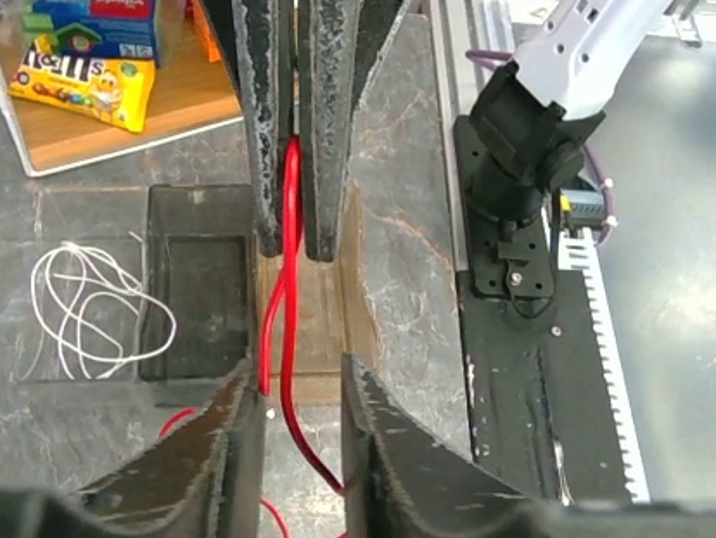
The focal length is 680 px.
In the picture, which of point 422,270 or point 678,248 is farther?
point 678,248

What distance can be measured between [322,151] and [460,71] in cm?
65.0

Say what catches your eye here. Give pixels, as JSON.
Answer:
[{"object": "wire", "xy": [286, 301]}]

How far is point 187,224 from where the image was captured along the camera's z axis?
55.3cm

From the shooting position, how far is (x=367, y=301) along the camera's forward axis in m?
0.559

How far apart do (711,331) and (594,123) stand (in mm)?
221

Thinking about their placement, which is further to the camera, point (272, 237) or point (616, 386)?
point (616, 386)

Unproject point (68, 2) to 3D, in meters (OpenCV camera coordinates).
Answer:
(-0.254, -0.234, 0.580)

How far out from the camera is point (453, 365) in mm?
543

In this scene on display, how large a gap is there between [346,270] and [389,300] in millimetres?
43

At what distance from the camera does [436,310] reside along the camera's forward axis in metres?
0.566

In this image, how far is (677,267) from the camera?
0.622 metres

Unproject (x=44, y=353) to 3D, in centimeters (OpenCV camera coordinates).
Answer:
(-23.7, 6.4, 49.4)

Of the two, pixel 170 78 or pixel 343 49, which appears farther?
pixel 170 78

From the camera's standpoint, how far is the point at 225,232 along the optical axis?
1.864 ft

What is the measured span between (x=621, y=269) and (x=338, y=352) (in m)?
0.269

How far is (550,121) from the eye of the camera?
1.608 feet

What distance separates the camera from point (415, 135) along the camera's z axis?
2.177 ft
